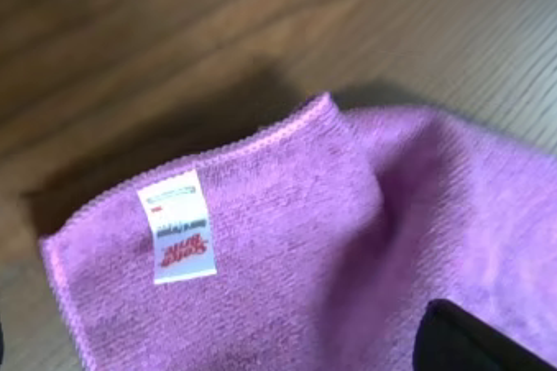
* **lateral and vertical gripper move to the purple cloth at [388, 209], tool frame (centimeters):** 7 right; 4 down
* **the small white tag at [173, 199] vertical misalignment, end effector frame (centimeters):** 2 down
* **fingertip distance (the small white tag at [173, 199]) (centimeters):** 8
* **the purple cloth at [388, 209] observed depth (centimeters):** 20
